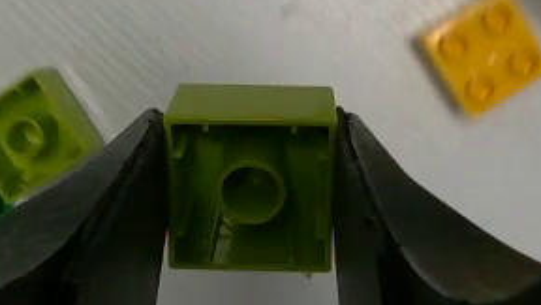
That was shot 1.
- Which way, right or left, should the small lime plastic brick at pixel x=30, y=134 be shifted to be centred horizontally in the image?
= right
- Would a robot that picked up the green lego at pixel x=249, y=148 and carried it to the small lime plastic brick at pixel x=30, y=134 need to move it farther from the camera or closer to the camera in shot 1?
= farther
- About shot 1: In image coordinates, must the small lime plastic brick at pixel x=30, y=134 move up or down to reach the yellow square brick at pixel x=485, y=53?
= up
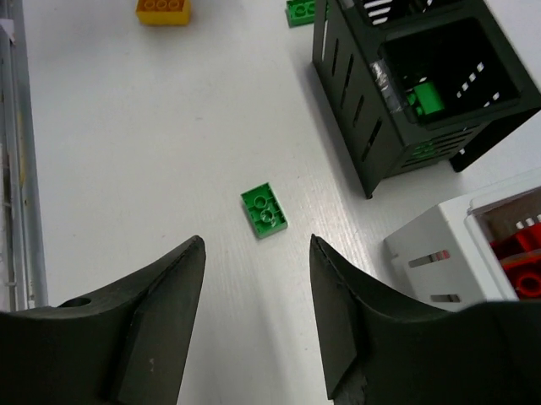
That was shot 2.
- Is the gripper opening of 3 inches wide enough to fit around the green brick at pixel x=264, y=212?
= Yep.
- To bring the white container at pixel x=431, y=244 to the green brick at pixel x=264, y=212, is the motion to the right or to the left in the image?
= left
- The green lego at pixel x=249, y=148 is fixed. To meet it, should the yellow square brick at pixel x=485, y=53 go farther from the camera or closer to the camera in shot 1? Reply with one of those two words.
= closer
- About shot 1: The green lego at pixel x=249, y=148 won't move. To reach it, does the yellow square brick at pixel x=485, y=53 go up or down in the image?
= down
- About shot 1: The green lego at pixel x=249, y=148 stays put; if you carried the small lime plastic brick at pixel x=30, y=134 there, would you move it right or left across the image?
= right
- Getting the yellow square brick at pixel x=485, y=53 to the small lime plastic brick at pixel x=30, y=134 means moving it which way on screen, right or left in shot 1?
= left
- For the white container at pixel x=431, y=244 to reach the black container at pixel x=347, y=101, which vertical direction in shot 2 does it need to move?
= up
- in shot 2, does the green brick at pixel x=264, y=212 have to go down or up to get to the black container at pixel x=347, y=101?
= up
